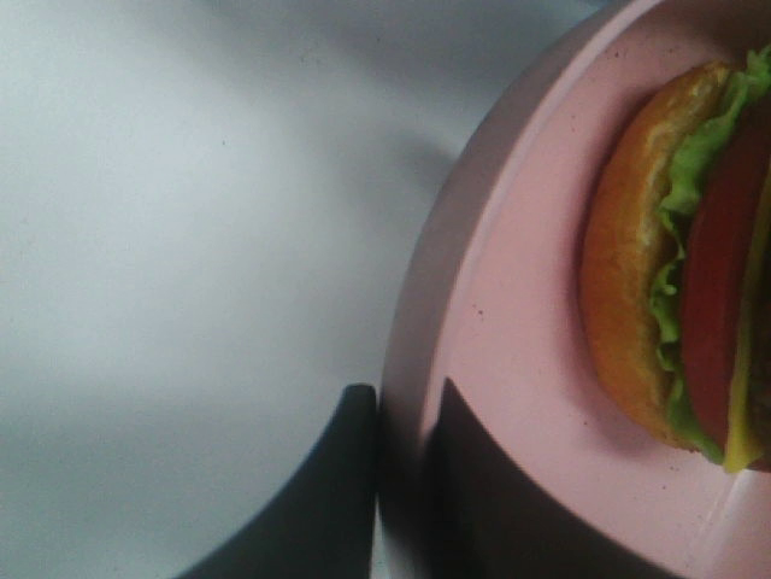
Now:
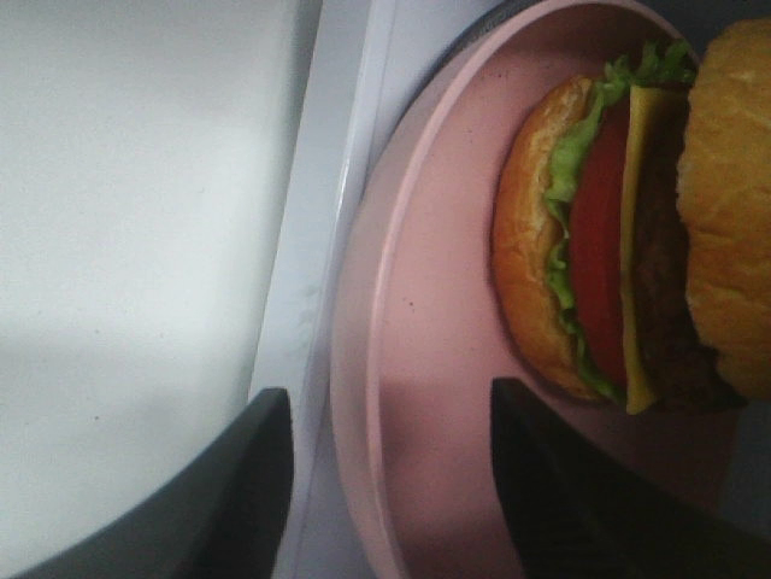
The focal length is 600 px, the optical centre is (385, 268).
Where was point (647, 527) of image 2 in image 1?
on the gripper
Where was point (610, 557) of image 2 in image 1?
on the gripper
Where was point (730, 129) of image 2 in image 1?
out of view
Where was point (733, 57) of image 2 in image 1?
out of view
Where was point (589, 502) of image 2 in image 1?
on the gripper
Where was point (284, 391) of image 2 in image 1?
on the gripper
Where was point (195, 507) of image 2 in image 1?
on the gripper
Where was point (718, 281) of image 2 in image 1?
out of view
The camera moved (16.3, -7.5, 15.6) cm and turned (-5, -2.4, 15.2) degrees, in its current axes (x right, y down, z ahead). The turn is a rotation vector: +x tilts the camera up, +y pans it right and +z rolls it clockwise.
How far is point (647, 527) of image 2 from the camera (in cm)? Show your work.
Match in image 1: it moves with the camera, so can't triangulate
Depth ≈ 7.0 cm
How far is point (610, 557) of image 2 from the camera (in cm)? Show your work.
Match in image 1: it moves with the camera, so can't triangulate
Depth ≈ 6.8 cm
